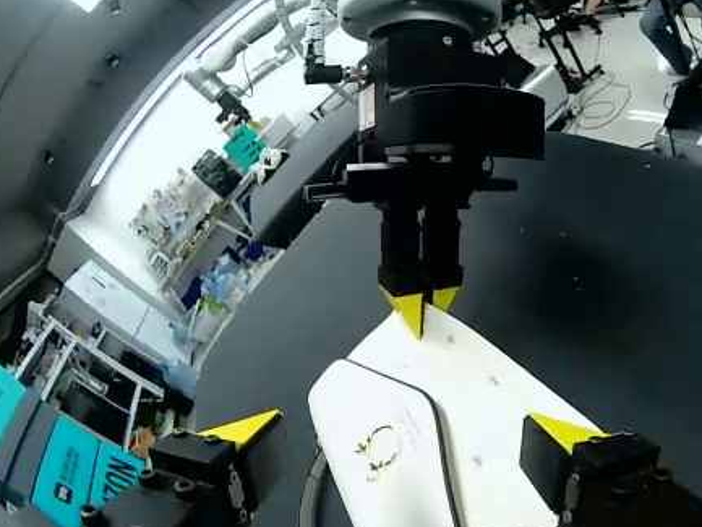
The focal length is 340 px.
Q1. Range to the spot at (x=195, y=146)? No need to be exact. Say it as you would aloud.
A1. four hundred thirty-five centimetres

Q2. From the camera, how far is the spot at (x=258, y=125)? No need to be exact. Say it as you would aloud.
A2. four hundred forty-two centimetres

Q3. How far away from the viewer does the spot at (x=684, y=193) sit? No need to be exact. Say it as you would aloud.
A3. sixteen centimetres

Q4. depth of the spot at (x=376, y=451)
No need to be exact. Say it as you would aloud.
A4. nineteen centimetres

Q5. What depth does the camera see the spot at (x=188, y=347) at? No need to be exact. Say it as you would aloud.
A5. four hundred eleven centimetres

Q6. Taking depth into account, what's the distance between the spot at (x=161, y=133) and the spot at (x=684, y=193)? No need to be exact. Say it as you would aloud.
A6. five hundred twenty-nine centimetres

